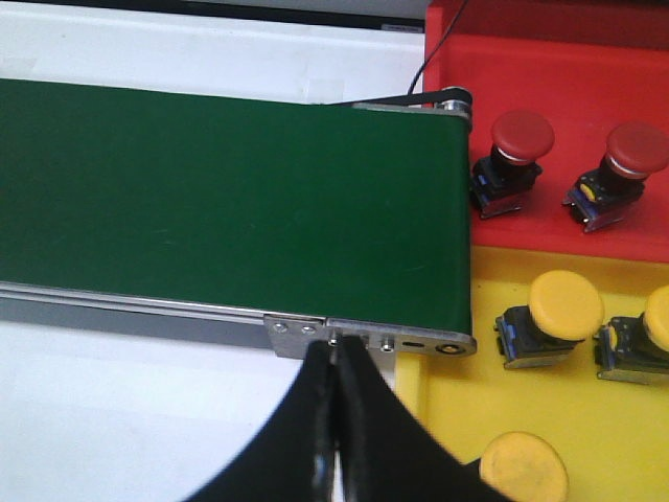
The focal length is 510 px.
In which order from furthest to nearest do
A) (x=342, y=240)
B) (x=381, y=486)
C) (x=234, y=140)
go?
(x=234, y=140)
(x=342, y=240)
(x=381, y=486)

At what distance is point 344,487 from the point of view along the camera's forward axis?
0.08m

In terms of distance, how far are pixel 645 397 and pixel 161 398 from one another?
0.984ft

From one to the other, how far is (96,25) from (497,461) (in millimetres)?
507

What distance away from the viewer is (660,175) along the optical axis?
1.316 feet

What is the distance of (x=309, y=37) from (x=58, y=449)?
1.277 ft

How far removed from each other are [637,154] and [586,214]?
5.8 centimetres

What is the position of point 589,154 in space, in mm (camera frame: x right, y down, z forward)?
(206, -68, 414)

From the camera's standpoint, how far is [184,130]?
340 mm

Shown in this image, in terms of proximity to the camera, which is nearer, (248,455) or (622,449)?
(248,455)

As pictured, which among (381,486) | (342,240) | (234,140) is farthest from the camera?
(234,140)

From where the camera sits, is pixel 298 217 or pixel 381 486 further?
pixel 298 217

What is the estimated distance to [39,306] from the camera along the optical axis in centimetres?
35.7

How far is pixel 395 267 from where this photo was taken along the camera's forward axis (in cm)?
29.0

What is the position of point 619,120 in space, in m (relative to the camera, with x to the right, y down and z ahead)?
(0.240, -0.098, 0.432)

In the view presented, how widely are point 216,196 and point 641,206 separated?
309mm

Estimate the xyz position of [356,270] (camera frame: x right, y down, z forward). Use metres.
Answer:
(0.015, 0.018, 0.289)

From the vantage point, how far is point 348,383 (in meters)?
0.09

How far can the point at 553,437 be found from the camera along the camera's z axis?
30.9 centimetres

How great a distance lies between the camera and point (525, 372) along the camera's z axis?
0.33 m

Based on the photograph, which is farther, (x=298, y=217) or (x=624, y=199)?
(x=624, y=199)

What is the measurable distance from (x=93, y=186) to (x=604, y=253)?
1.068 feet

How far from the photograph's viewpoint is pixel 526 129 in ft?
1.07
